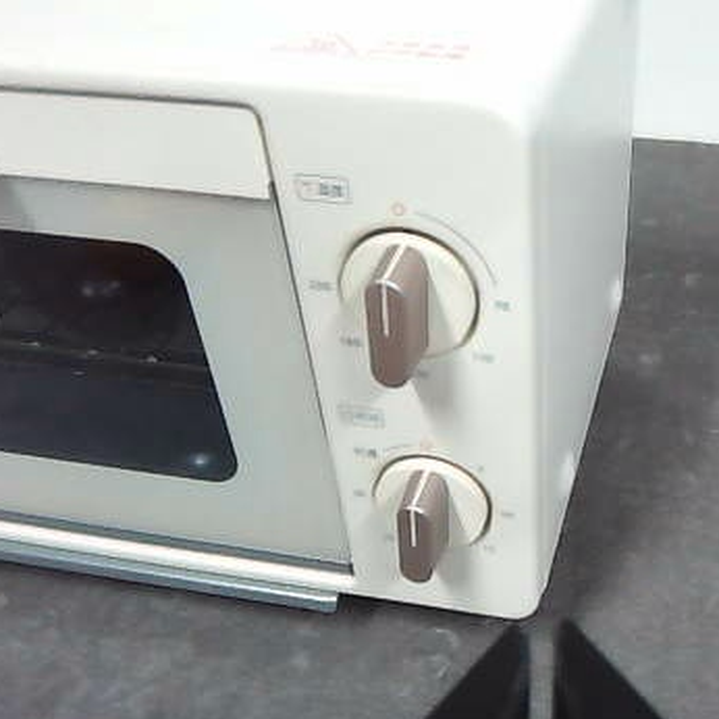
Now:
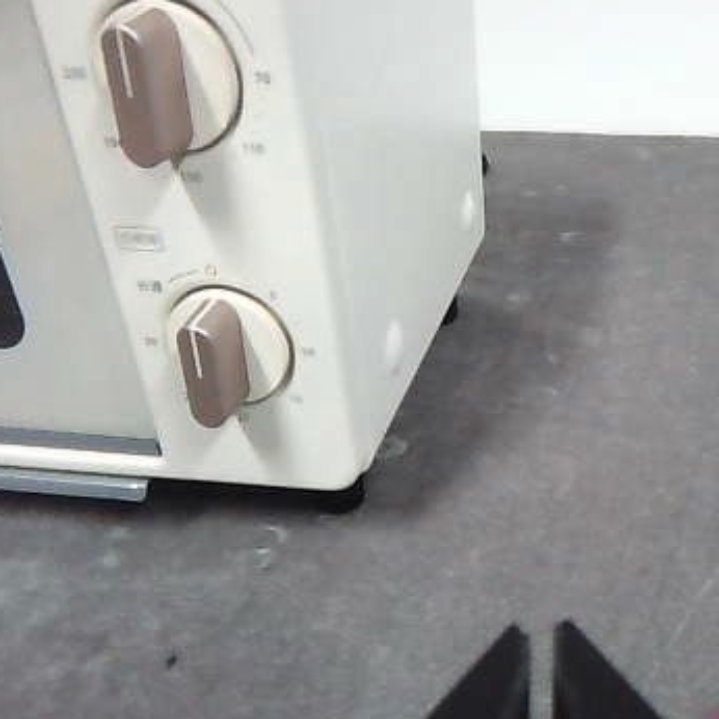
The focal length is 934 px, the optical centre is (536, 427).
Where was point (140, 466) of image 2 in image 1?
[333, 583]
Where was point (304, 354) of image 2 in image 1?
[502, 515]
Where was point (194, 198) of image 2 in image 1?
[419, 390]
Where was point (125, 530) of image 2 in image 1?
[309, 628]
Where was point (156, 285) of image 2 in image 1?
[372, 452]
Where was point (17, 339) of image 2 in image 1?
[230, 475]
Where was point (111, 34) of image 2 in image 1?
[376, 287]
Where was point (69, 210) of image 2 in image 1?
[296, 385]
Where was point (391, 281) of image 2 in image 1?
[568, 417]
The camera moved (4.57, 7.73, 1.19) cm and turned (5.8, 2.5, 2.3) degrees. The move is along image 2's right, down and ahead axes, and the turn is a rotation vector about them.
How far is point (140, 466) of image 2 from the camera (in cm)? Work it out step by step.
In image 1: (333, 583)
Lens distortion: small
With the camera's turn undone = (333, 583) rotated by (-5.8, -2.5, -2.3) degrees = (293, 694)
Shift in y = 694 − 466 = 228 px
Pixels from centre = 694 − 427 = 267 px
Depth = (focal length × move down − pixels from centre × move ahead) ÷ shift = (934 × 7.73 − 267 × 1.19) ÷ 228 = (7219.82 − 317.73) ÷ 228 = 6902.09 ÷ 228 = 30.3 cm
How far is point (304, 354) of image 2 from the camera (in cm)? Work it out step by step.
In image 1: (502, 515)
Lens distortion: small
With the camera's turn undone = (502, 515) rotated by (-5.8, -2.5, -2.3) degrees = (466, 614)
Shift in y = 614 − 354 = 260 px
Pixels from centre = 614 − 427 = 187 px
Depth = (focal length × move down − pixels from centre × move ahead) ÷ shift = (934 × 7.73 − 187 × 1.19) ÷ 260 = (7219.82 − 222.53) ÷ 260 = 6997.29 ÷ 260 = 26.9 cm
